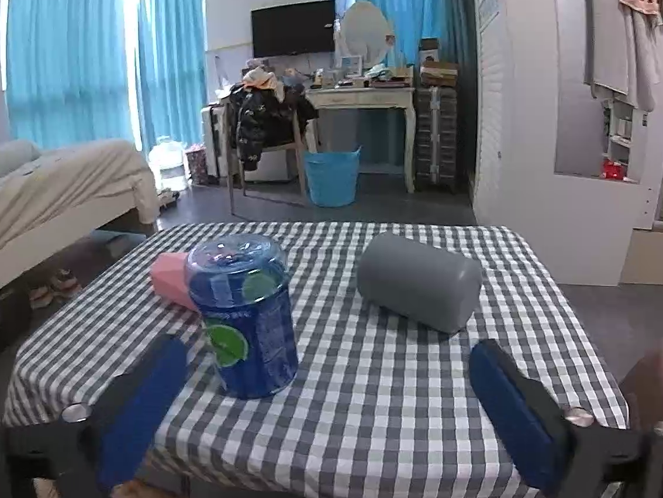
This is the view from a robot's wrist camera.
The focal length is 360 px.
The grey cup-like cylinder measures 0.067 meters across.
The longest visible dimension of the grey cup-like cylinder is 0.116 meters.
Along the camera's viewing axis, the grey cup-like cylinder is 0.302 meters out.
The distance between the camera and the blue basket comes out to 2.136 meters.
